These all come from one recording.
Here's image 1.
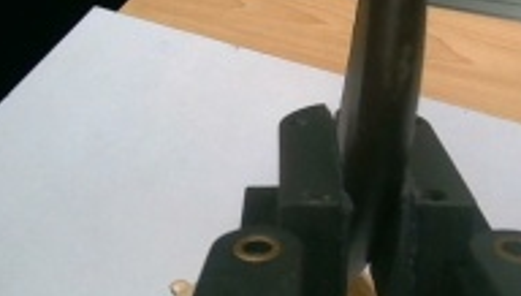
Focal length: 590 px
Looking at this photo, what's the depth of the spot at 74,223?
Roughly 43.1 cm from the viewpoint.
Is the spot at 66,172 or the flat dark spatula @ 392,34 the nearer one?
Going with the flat dark spatula @ 392,34.
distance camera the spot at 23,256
I'd say 43.1 cm.
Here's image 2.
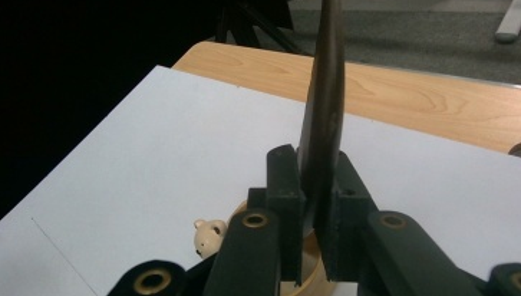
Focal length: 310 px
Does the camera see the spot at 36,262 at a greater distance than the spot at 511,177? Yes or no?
yes
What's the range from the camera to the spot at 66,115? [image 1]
Its depth is about 51.1 cm.
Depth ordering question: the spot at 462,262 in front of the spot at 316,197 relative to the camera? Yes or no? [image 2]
no
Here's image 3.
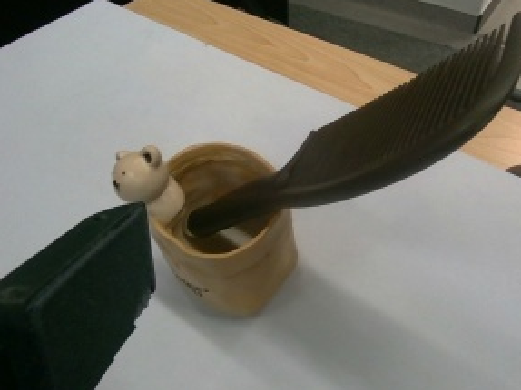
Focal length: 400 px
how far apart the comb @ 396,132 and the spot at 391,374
They're about 15.3 cm apart.
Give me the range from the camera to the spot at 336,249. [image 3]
26.1 cm.
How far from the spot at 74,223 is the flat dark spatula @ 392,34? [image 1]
The distance is about 39.0 cm.
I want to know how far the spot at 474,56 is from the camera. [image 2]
Roughly 111.9 cm.
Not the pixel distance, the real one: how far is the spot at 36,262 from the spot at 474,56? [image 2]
137.6 cm or so.
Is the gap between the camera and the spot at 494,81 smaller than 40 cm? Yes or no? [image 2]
no
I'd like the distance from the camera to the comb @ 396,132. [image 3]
Somewhere near 11.7 cm.
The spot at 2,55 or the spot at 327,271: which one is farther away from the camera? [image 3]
The spot at 2,55, by depth.
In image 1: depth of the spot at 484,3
Estimated at 127.0 cm.
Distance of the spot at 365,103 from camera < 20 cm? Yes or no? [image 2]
no
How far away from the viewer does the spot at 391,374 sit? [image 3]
The camera is 20.9 cm from the spot at 391,374.
